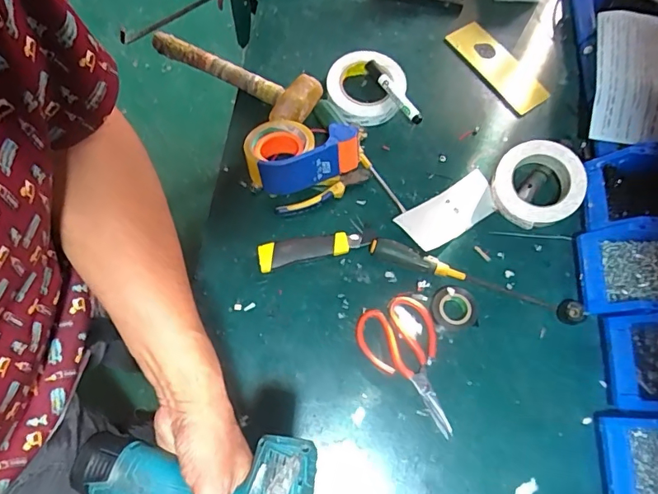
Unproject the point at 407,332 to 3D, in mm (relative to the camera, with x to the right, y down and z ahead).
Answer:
(106, 116, 640)

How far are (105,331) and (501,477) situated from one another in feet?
1.613

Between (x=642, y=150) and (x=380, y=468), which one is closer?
(x=380, y=468)

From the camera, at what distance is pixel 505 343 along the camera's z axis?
25.04 inches

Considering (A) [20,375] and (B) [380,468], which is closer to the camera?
(A) [20,375]

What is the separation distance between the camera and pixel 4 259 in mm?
249

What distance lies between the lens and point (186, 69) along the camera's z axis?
5.102ft

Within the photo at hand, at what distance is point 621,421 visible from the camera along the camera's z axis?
0.561 metres

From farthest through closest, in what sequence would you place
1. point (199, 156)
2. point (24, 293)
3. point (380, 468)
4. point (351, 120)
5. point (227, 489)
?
1. point (199, 156)
2. point (351, 120)
3. point (380, 468)
4. point (227, 489)
5. point (24, 293)

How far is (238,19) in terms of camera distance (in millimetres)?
844

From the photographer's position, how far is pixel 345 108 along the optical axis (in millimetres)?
728

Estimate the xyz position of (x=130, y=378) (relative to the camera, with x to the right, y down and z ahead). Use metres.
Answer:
(-0.441, 0.293, 1.042)

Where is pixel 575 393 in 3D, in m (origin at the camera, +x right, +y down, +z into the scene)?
(0.318, 0.190, 0.615)

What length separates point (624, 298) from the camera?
24.49 inches

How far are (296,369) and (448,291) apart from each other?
22.6cm

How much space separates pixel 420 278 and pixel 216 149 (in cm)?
96.9

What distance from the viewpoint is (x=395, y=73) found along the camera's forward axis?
0.727 metres

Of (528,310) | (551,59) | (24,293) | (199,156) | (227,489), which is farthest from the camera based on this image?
(199,156)

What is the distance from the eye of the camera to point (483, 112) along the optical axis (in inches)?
29.80

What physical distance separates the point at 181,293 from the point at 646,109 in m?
0.724

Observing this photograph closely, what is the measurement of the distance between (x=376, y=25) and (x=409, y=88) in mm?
141

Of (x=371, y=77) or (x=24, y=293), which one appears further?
(x=371, y=77)

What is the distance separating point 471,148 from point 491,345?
1.003 feet
